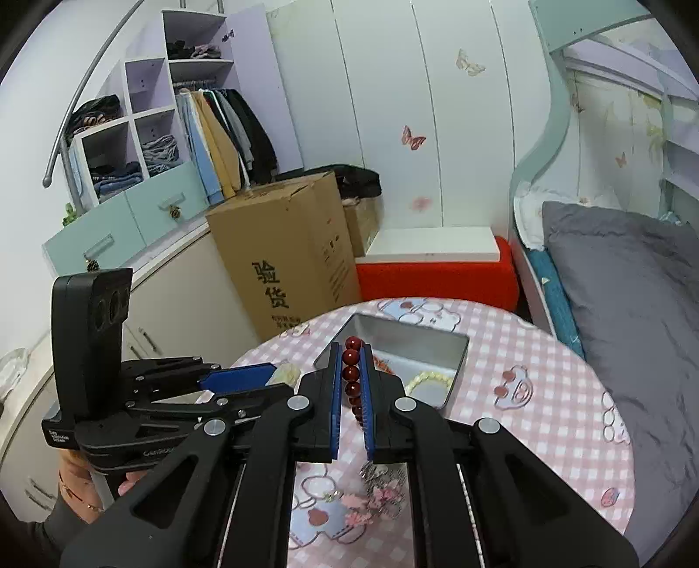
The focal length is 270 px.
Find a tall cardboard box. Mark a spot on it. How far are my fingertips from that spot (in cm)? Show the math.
Where the fingertips would meet: pixel (351, 358), depth ≈ 12.9 cm
Tall cardboard box: pixel (288, 257), depth ≈ 89.7 cm
Ahead = object depth − fingertip depth = 89.7 − 12.9 = 76.8 cm
Right of the fingertips ≈ -20.3 cm
Down from the fingertips ≈ -12.8 cm
Straight-line distance = √(ahead² + right² + down²) = √(76.8² + (-20.3)² + (-12.8)²) = 80.5 cm
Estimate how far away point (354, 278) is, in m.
1.204
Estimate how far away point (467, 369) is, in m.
0.295
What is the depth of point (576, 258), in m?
0.702
